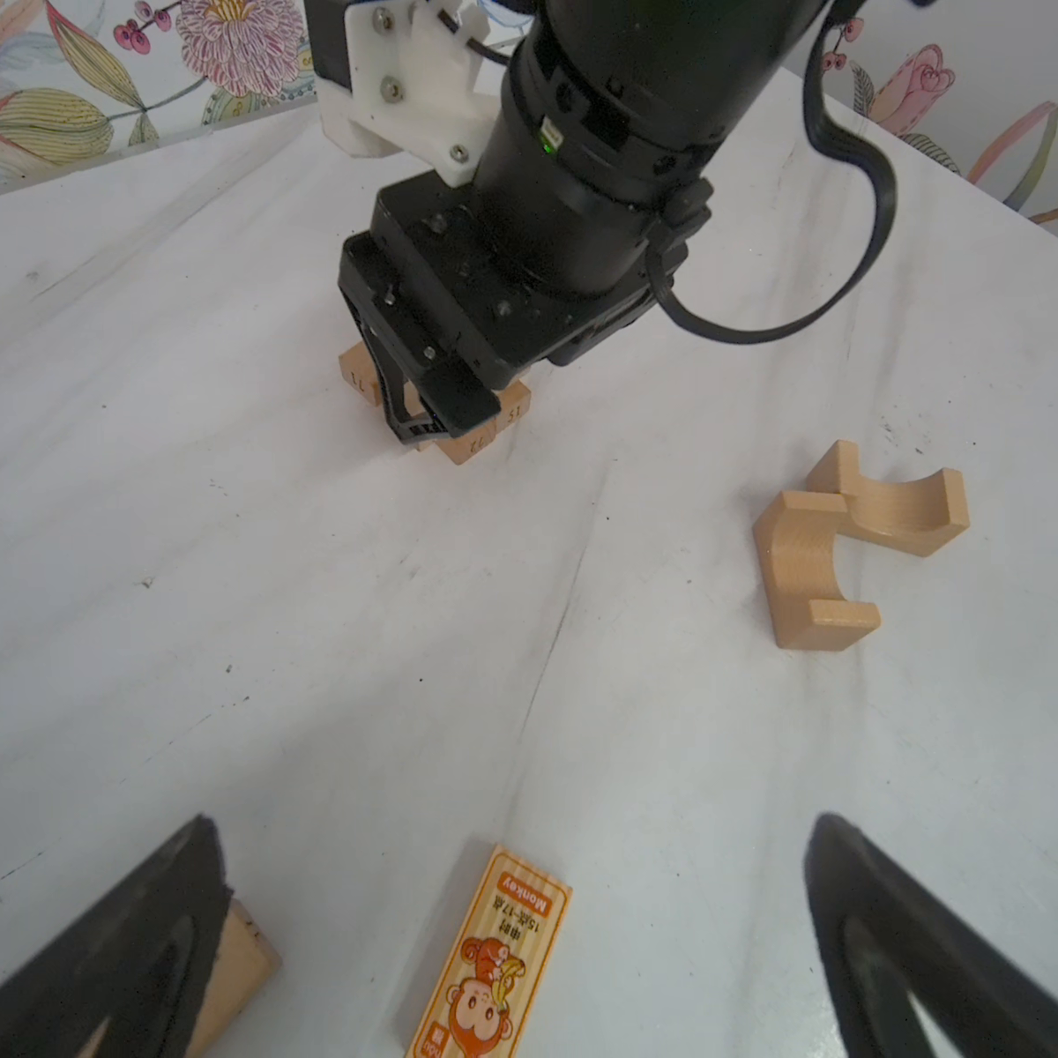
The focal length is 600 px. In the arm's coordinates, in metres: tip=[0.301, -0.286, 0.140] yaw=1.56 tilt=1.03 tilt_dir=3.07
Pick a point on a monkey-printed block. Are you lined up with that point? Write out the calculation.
Monkey-printed block: at (493, 972)
Spot straight below the gripper: (479, 888)
Gap right in the image ≈ 0.005 m
Gap up in the image ≈ -0.021 m
Image right, in the arm's axes = (cos(yaw), sin(yaw)) = (cos(1.56), sin(1.56)) = (0.011, 1.000)
Image up, in the arm's axes = (-sin(yaw), cos(yaw)) = (-1.000, 0.011)
Move = gap right · image right + gap up · image up = 0.005 · (0.011, 1.000) + (-0.021) · (-1.000, 0.011) = (0.021, 0.005) m
Target = tip + move = (0.301, -0.286) + (0.021, 0.005) = (0.322, -0.281) m
Distance to move = √(0.021² + 0.005²) = 0.022 m
Lined up (within 0.02 m)? 0.022 ≥ 0.02, so no
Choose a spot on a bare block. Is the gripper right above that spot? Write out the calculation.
Bare block: at (910, 516)
Spot straight below the gripper: (479, 888)
Gap right in the image ≈ 0.202 m
Gap up in the image ≈ 0.140 m
Image right, in the arm's axes = (cos(yaw), sin(yaw)) = (cos(1.56), sin(1.56)) = (0.011, 1.000)
Image up, in the arm's axes = (-sin(yaw), cos(yaw)) = (-1.000, 0.011)
Move = gap right · image right + gap up · image up = 0.202 · (0.011, 1.000) + 0.140 · (-1.000, 0.011) = (-0.138, 0.204) m
Target = tip + move = (0.301, -0.286) + (-0.138, 0.204) = (0.163, -0.082) m
Distance to move = √((-0.138)² + 0.204²) = 0.246 m
Lined up (within 0.02 m)? 0.246 ≥ 0.02, so no
